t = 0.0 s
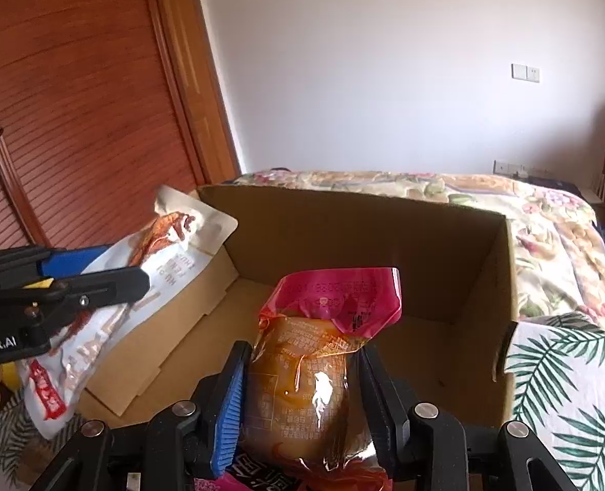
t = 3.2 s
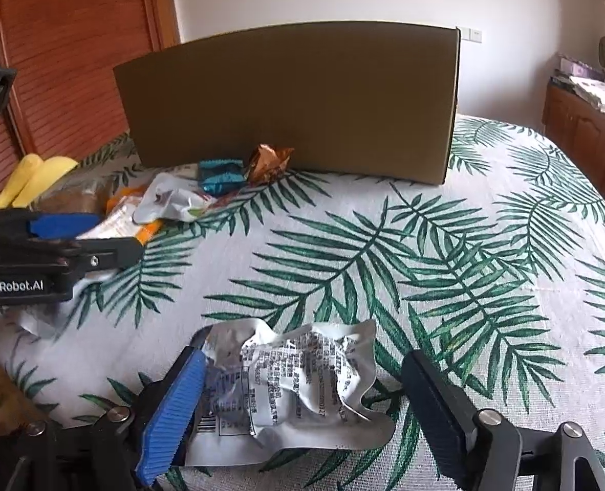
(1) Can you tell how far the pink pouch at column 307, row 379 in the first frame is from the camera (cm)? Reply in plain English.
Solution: The pink pouch at column 307, row 379 in the first frame sits about 9.0 cm away.
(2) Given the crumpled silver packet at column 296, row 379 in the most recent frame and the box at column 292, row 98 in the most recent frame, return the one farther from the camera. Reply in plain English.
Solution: The box is farther.
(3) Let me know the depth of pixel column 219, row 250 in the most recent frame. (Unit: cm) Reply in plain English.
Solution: Close to 18.7 cm.
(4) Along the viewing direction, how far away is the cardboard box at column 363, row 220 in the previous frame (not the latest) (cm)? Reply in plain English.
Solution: Close to 25.5 cm.
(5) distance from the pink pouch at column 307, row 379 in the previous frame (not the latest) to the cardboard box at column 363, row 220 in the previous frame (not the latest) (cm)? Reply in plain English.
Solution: Roughly 18.3 cm.
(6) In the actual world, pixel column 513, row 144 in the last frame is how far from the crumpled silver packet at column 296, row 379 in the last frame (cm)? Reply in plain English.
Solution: Just about 37.1 cm.
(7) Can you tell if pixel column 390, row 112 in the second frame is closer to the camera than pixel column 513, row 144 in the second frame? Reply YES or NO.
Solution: YES
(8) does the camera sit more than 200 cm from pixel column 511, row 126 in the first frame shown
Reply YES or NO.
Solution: NO
